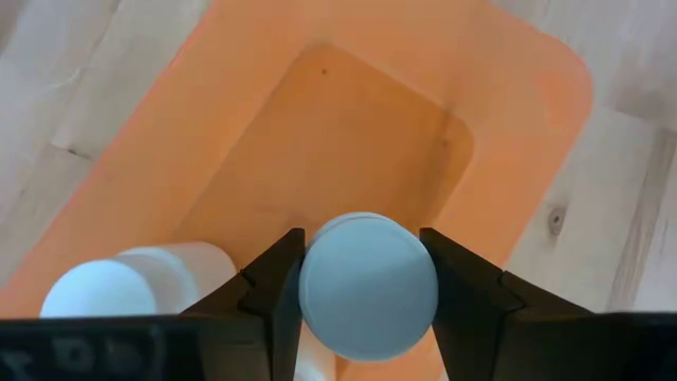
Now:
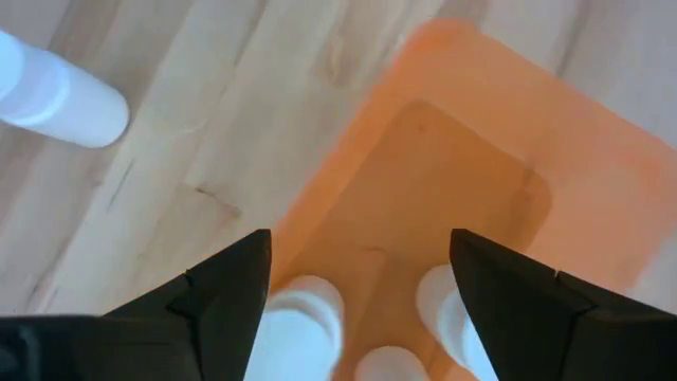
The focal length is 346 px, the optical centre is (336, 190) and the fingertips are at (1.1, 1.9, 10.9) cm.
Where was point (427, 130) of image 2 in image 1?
[332, 74]
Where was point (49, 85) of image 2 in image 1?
out of view
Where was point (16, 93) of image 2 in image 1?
out of view
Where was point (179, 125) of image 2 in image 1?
[46, 79]
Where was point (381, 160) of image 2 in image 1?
[279, 109]
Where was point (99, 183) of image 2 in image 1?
out of view
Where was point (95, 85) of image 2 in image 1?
out of view
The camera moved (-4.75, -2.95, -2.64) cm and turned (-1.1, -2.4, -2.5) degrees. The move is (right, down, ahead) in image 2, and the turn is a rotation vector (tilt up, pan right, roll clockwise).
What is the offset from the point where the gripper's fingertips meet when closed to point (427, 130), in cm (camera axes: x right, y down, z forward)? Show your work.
Same point in image 1: (332, 74)
Lens distortion: small
Without the rotation = (332, 74) rotated by (1.1, 2.4, 2.5) degrees = (352, 67)
Shift in x = 352 - 427 = -75 px
Pixels from centre = 352 - 336 = 16 px
Depth = (focal length * move right - pixels from centre * move ahead) / shift = (346 * (-4.75) - 16 * (-2.64)) / (-75) = (-1643.5 - (-42.24)) / (-75) = -1601.26 / (-75) = 21.4 cm
Right of the camera = (x - centre x) * depth / focal length = (427 - 336) * 21.4 / 346 = 5.6 cm
Down from the camera = (y - centre y) * depth / focal length = (130 - 190) * 21.4 / 346 = -3.7 cm
Offset = (right, down, depth) - fingertips = (5.6, -3.7, 21.4) - (1.1, 1.9, 10.9) = (4.5, -5.6, 10.5) cm
Between the fingers? no
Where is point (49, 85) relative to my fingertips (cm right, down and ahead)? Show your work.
Same point in image 1: out of view, so can't triangulate
Estimated depth ~ 16.2 cm
Right of the camera ~ -13.7 cm
Down from the camera ~ -5.0 cm
Offset = (right, down, depth) - fingertips = (-13.7, -5.0, 16.2) - (1.1, 1.9, 10.9) = (-14.8, -6.9, 5.3) cm
Between the fingers? no
